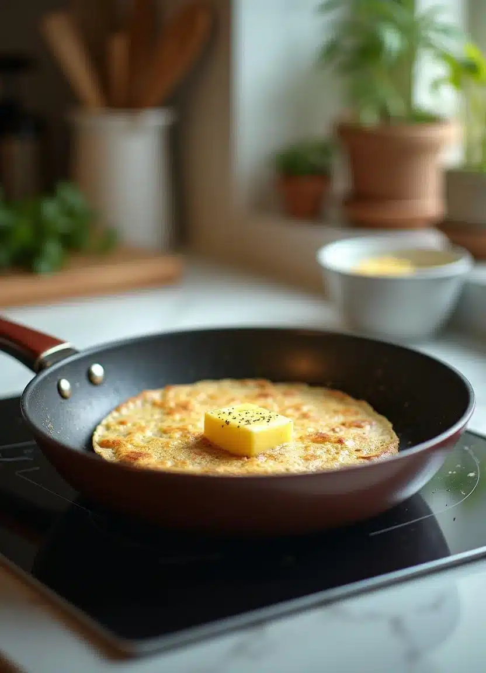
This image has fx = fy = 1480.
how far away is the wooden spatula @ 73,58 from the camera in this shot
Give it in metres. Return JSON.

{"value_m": 1.65}

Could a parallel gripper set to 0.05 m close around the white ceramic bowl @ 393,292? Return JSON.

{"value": false}

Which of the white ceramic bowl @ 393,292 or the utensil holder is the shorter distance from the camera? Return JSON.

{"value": "white ceramic bowl"}

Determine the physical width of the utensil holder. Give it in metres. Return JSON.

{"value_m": 0.11}

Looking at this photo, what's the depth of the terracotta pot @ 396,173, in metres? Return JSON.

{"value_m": 1.53}

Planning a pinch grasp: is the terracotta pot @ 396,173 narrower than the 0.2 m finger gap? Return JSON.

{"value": true}

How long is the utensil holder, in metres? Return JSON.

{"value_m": 0.16}

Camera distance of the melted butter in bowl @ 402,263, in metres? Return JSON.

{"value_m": 1.40}

